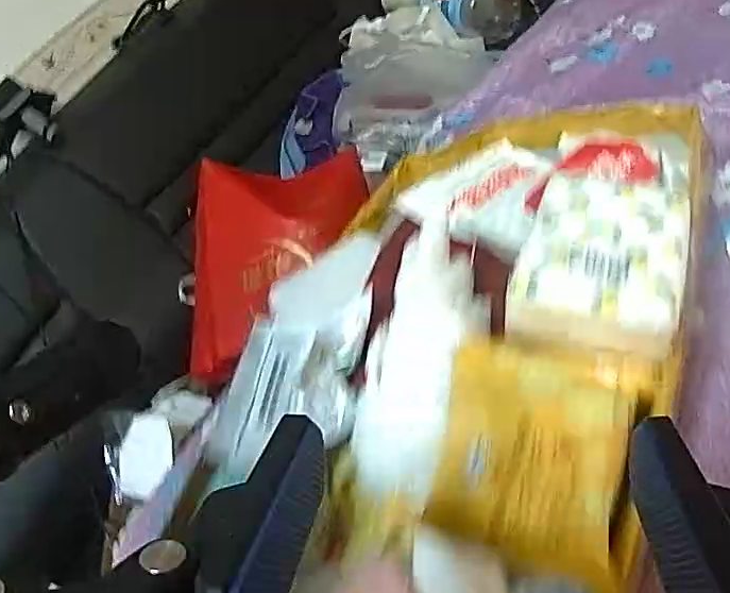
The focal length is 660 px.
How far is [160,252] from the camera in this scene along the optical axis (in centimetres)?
109.3

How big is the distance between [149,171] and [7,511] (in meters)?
0.633

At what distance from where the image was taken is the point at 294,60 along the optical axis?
1.267 m

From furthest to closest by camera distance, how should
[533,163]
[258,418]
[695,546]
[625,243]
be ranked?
[533,163] > [258,418] > [625,243] > [695,546]

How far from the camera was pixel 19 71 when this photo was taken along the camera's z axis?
45.21 inches

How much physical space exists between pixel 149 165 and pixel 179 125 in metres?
0.097

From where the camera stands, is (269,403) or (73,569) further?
(73,569)

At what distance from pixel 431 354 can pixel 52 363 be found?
120 millimetres

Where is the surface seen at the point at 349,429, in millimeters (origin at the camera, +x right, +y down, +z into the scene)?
(-6, 46, 226)

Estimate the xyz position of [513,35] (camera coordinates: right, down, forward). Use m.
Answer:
(0.278, -0.506, 1.175)

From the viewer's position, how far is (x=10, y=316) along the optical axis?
38.10 inches

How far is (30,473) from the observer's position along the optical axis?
0.929 meters

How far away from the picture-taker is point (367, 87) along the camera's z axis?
3.243 feet

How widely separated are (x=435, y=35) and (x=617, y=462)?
3.430ft

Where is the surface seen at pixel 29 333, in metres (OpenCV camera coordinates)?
(-0.557, 0.066, 0.980)

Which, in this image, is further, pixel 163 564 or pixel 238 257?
pixel 238 257

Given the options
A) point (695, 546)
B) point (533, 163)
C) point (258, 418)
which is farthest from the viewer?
point (533, 163)

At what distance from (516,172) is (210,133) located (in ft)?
3.190

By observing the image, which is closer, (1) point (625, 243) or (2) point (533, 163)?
(1) point (625, 243)

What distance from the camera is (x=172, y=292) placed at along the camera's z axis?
1.079 metres

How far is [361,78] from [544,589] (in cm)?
88.3

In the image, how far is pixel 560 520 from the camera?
0.490ft

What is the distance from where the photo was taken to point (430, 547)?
0.184 meters
